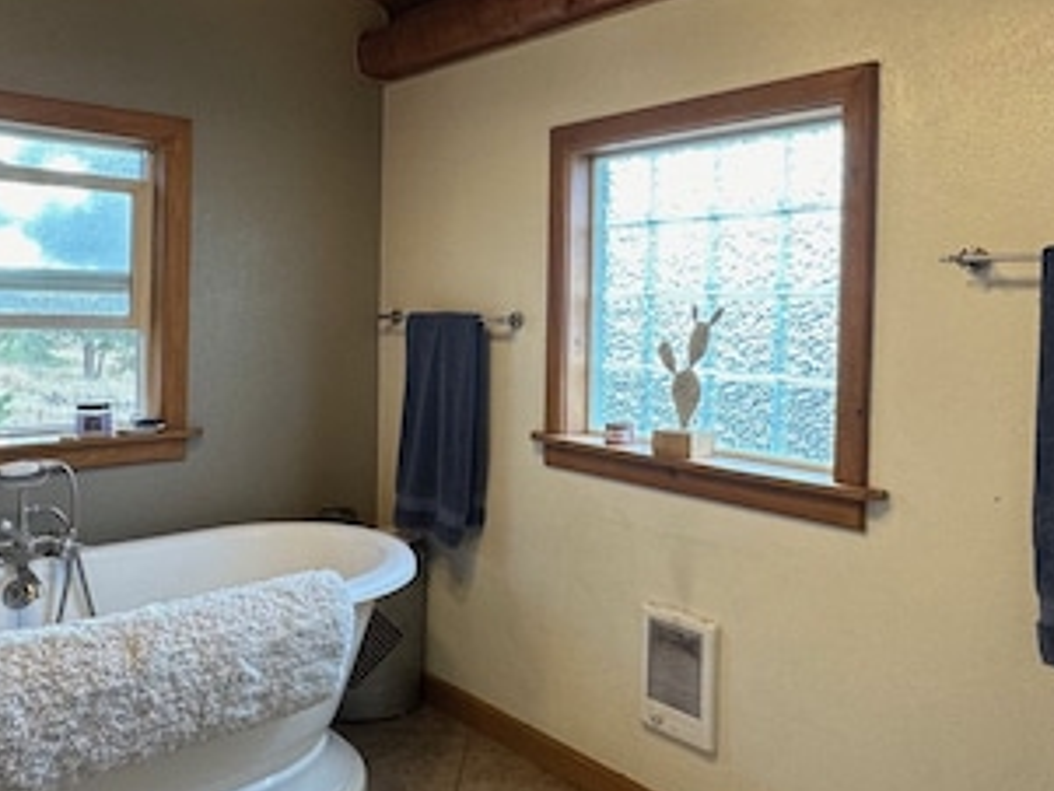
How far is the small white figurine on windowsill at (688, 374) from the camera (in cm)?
220.7
